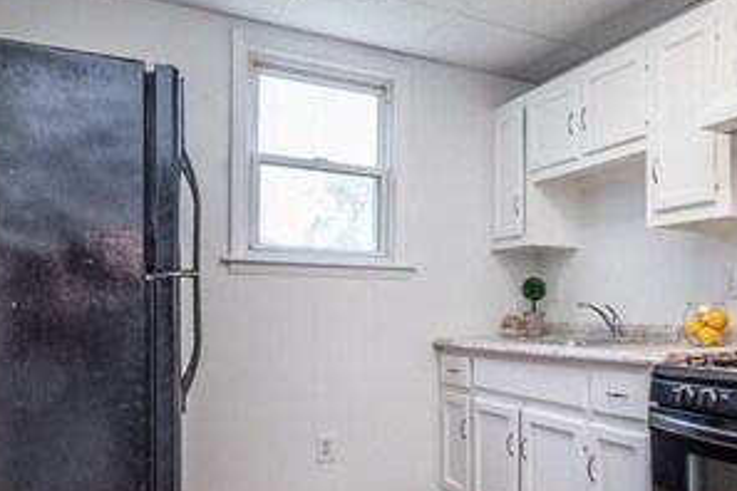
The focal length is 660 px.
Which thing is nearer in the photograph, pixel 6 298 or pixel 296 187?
pixel 6 298

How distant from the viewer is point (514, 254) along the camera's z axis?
12.1 ft

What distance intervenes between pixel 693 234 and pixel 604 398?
0.94m

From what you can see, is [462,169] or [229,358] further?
[462,169]

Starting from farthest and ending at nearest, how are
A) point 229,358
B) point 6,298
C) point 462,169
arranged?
point 462,169
point 229,358
point 6,298

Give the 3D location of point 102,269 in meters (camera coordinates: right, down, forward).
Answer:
(-0.68, 0.08, 1.93)

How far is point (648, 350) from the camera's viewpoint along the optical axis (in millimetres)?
2193

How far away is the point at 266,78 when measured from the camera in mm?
3424

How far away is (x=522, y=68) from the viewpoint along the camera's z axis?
3.70 metres

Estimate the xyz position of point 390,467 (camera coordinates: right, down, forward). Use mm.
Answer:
(128, 1145, 3308)

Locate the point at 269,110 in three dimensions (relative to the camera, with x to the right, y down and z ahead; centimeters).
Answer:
(-43, -62, 341)

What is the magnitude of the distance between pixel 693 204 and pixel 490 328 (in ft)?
5.08

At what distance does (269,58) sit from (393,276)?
46.0 inches

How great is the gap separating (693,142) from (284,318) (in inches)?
76.8

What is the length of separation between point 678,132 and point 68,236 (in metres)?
2.02

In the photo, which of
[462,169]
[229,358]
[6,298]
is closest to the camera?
[6,298]

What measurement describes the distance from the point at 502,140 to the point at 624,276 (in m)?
1.01

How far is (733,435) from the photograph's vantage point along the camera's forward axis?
5.02 feet

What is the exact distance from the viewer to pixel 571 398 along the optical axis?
2343 millimetres

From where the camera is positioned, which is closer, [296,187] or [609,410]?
[609,410]

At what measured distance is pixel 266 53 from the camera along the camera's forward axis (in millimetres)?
3349

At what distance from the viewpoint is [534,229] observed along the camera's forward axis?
3.32 meters

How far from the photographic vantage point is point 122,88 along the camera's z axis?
202 centimetres
